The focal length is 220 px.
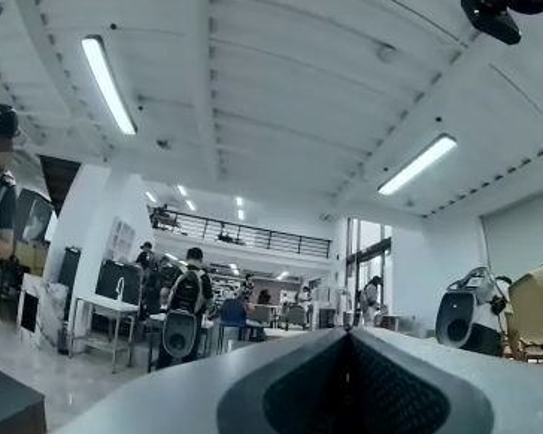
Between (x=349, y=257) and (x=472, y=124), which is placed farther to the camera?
(x=349, y=257)

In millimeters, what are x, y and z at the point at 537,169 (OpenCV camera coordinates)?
(3229, -618, 1493)

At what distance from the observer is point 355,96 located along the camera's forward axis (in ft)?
5.837

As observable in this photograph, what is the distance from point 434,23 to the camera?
0.959m

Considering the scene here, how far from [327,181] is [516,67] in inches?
105.45

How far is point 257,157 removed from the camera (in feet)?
9.990

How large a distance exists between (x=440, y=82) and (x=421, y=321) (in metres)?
3.983

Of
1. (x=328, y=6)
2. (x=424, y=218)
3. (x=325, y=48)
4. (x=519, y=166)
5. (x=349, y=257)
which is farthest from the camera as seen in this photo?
(x=349, y=257)

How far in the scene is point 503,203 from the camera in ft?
6.615

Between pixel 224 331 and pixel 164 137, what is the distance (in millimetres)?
3027

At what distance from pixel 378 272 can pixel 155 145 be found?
4.553 metres

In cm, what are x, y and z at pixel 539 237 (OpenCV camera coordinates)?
(338.3, 32.1, 157.7)

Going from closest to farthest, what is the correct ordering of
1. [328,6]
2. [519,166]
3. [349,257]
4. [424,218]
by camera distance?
[328,6] < [519,166] < [424,218] < [349,257]

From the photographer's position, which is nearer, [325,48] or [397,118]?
[325,48]

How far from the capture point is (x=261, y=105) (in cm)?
218.0

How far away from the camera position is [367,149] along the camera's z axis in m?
2.401

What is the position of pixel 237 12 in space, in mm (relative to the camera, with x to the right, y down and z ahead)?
(-353, -1455, 1360)

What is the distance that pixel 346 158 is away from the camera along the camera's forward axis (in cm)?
265.2

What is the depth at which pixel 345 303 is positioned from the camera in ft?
15.535

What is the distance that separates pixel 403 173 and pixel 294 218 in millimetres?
3192

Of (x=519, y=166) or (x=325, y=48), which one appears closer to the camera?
(x=325, y=48)

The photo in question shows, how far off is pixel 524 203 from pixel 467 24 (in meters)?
2.680

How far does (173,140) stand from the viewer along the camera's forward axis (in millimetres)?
3036
